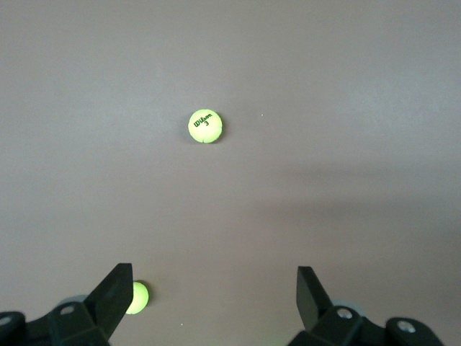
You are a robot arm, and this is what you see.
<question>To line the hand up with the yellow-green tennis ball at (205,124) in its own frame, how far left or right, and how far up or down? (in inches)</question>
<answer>left: 1.7 in, up: 5.1 in</answer>
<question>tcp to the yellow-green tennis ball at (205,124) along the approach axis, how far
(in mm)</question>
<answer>399 mm</answer>
